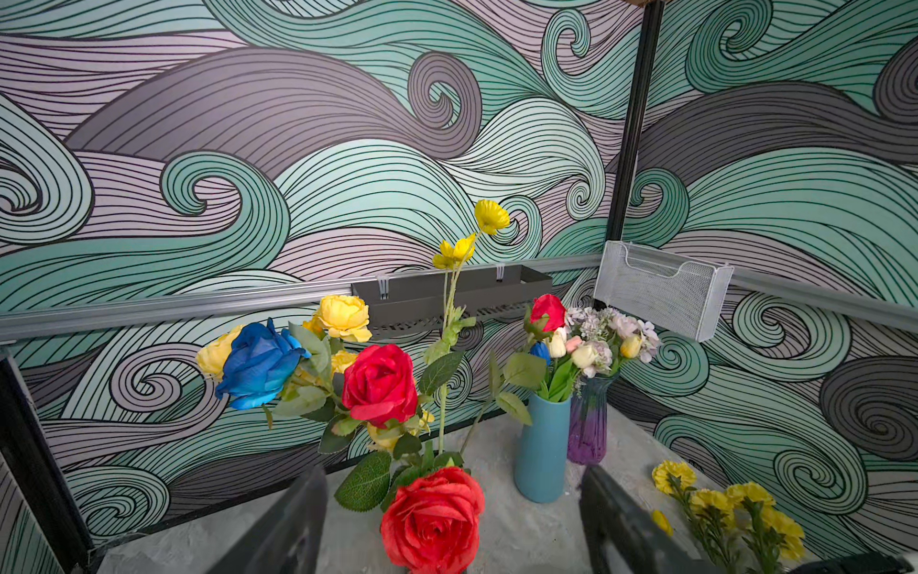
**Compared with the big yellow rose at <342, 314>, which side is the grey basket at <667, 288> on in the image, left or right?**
Right

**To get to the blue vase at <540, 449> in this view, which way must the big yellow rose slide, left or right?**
Right

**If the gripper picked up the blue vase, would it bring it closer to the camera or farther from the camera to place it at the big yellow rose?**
Closer

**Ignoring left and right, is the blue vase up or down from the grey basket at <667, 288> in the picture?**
Down

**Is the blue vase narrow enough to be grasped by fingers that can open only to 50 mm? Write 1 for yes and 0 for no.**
0

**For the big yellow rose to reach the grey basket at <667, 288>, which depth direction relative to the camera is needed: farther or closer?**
Farther

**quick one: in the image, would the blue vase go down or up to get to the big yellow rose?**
Up

